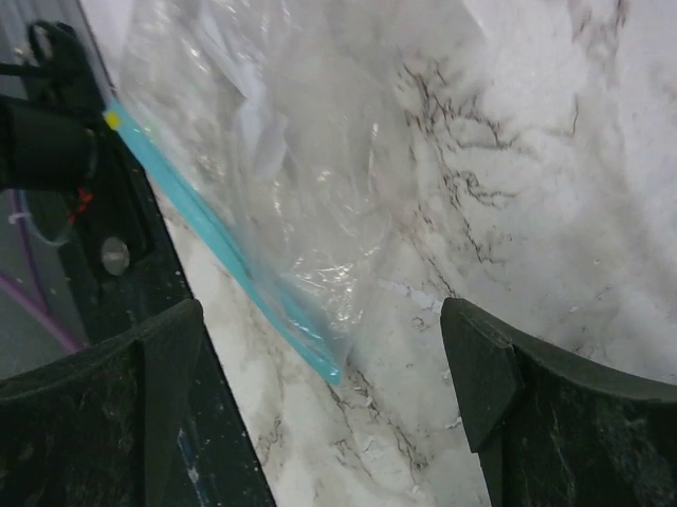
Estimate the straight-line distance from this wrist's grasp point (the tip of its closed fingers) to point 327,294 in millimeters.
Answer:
96

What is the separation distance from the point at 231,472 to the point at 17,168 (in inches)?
9.91

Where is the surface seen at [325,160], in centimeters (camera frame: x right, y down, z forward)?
(-0.9, -5.5, 23.9)

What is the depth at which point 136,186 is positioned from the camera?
311 millimetres

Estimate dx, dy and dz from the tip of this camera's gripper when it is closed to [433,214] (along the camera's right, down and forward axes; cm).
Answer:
(5.5, -3.9, 6.6)

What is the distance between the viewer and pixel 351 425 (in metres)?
0.248

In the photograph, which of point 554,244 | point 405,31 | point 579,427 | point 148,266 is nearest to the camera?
point 579,427

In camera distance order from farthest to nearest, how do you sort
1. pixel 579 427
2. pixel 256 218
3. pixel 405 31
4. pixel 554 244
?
pixel 256 218, pixel 405 31, pixel 554 244, pixel 579 427

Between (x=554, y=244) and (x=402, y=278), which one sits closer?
(x=554, y=244)

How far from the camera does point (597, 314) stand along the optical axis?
7.36 inches

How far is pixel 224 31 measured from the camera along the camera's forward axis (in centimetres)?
26.1

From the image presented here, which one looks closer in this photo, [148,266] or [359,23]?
[359,23]

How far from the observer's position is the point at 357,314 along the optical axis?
0.785 feet

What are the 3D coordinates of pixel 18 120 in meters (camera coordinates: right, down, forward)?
(-0.208, -0.087, 0.265)

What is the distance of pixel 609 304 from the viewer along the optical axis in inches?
7.26

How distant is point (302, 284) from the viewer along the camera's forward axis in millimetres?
251

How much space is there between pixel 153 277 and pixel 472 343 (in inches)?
10.36

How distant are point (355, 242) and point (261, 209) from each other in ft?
0.220

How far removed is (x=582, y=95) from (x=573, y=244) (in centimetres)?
6.6

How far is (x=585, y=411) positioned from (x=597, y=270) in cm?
14.4

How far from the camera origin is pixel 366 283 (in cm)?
23.5

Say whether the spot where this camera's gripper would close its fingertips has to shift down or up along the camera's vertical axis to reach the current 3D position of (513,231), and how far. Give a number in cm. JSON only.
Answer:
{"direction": "up", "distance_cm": 3.0}

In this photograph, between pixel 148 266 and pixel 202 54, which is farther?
pixel 148 266

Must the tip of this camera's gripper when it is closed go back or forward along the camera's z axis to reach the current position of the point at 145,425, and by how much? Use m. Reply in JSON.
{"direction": "back", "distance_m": 0.047}

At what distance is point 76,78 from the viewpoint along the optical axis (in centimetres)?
32.0

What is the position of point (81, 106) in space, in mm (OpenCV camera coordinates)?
(-199, -115, 316)

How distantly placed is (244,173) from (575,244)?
0.190 m
